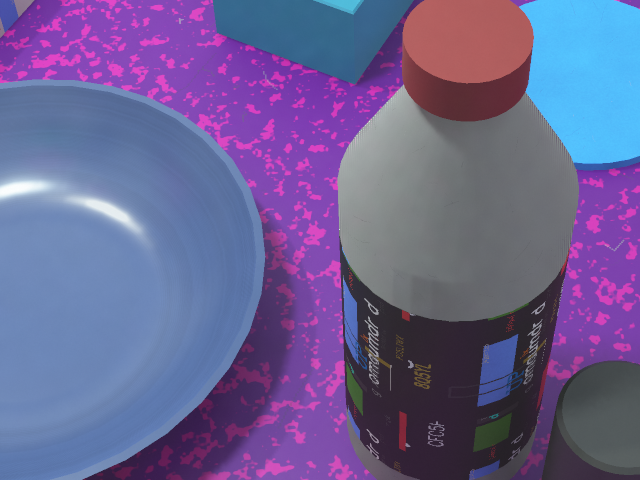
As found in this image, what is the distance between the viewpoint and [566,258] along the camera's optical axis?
37.3 centimetres

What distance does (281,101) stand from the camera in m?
0.55

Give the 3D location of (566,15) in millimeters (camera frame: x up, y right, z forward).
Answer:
(91, 100, 569)

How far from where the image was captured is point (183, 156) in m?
0.51

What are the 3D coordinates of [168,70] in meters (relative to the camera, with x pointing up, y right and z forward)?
(0.068, -0.061, 0.565)

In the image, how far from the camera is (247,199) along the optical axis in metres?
0.49

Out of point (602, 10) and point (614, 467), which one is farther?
point (602, 10)

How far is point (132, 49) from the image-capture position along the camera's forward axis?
1.877 feet

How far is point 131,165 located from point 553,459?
0.669 ft

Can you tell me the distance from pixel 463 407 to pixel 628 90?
7.73 inches

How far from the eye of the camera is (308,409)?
1.545ft

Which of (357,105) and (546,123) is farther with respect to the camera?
(357,105)

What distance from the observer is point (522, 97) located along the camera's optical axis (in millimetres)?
338

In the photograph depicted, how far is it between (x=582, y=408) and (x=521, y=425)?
45mm

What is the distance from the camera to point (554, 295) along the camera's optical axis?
378 millimetres

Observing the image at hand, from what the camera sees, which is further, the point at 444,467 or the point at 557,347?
the point at 557,347

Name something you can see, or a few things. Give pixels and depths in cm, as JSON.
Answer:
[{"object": "bottle", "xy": [453, 252], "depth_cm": 34.4}]

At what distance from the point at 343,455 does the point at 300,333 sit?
50mm
